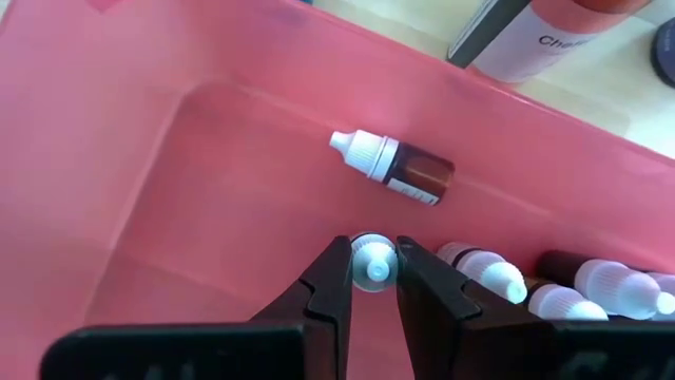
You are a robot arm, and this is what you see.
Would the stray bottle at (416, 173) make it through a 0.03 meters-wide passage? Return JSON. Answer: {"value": true}
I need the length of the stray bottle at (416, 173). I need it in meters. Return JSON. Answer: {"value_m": 0.048}
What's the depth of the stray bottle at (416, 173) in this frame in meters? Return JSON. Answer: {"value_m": 0.130}
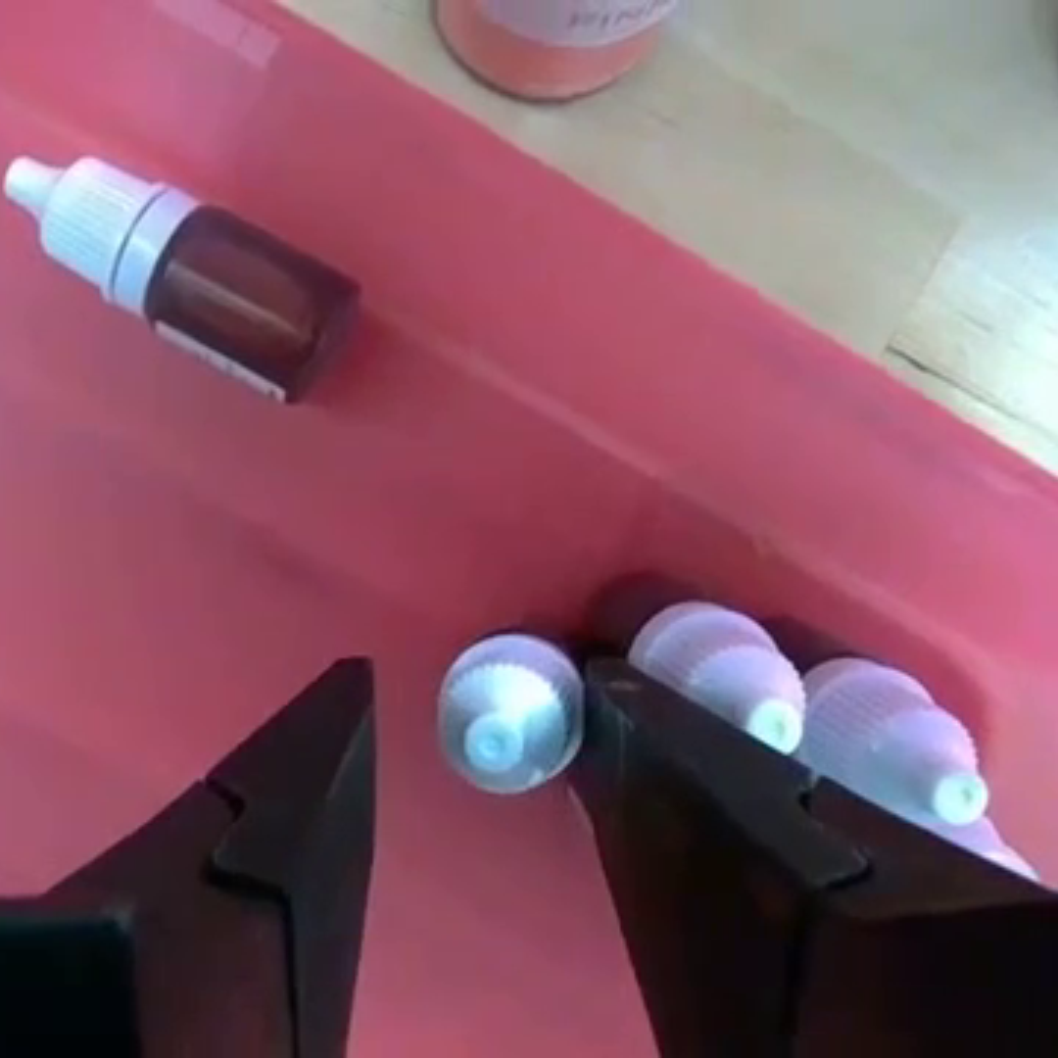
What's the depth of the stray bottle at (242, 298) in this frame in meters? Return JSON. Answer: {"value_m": 0.124}
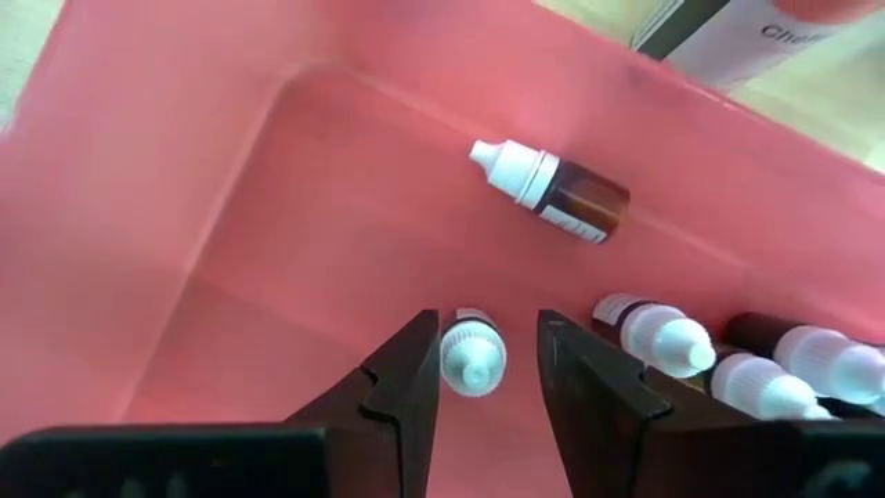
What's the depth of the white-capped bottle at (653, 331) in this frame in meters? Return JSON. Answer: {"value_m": 0.111}
